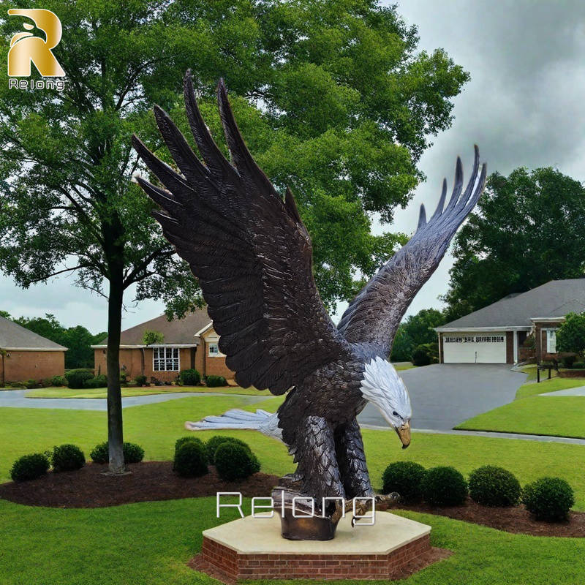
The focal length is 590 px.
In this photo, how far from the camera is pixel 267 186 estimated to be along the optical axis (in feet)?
17.0

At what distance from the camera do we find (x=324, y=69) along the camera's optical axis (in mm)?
11078

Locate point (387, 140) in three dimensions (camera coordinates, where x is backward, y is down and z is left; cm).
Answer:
(-1234, -318, -199)

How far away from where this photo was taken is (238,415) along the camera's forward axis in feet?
32.1

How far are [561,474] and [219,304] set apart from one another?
7.99 m

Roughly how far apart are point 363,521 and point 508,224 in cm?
4180

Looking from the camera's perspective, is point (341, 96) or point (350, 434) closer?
point (350, 434)

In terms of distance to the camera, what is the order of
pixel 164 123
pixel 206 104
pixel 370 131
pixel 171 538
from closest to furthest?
1. pixel 164 123
2. pixel 171 538
3. pixel 206 104
4. pixel 370 131

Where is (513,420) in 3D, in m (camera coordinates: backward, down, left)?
(-15.89, 3.45, -5.94)

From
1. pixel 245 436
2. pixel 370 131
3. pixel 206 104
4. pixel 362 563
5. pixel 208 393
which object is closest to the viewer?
pixel 362 563

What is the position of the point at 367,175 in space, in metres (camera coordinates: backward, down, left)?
(-11.40, -2.25, -1.44)

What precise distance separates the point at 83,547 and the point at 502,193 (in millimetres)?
43675

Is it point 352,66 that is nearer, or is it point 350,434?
point 350,434

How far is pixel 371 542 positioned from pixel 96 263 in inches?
310

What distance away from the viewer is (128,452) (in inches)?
468

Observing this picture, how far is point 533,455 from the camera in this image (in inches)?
481

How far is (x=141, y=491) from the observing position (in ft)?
32.7

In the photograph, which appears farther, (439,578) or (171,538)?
(171,538)

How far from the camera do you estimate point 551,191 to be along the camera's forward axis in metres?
44.3

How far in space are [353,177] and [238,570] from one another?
754 centimetres

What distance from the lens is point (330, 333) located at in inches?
243

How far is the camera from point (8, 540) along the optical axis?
25.0ft

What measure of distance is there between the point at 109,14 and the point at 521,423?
1344cm
